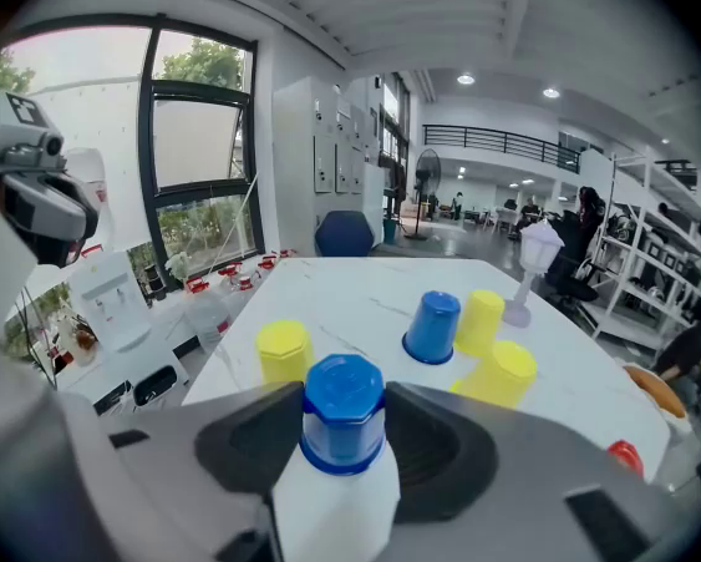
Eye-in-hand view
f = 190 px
Prompt: What's the 3D distance the spot at pixel (209, 185) to the spot at pixel (366, 208)?
Response: Around 1.61 metres

Prompt: What's the 3D distance the spot at pixel (286, 178) to the spot at pixel (488, 152)?
Response: Around 6.42 metres

Prompt: What's the 3D distance the spot at pixel (334, 423) to the spot at pixel (400, 315)?
Response: Around 0.25 metres

Prompt: Which has the larger depth value, the spot at pixel (366, 208) or the spot at pixel (296, 365)?
Response: The spot at pixel (366, 208)

Prompt: Estimate the distance from the camera to the spot at pixel (286, 178).
Response: Around 1.39 metres

